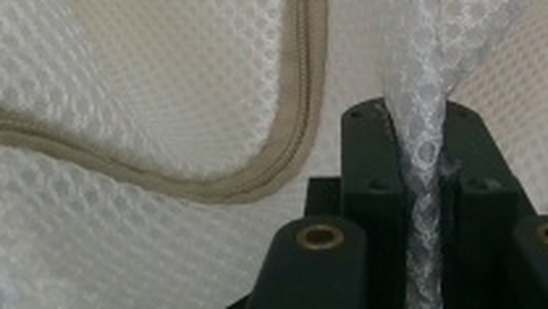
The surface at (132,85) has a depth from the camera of 17.7 cm.
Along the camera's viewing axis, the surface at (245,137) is 17.0 cm out.
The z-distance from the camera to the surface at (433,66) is 9.3 cm.
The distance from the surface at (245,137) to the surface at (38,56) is 5.6 cm.
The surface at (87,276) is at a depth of 13.9 cm.
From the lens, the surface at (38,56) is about 15.4 cm away.
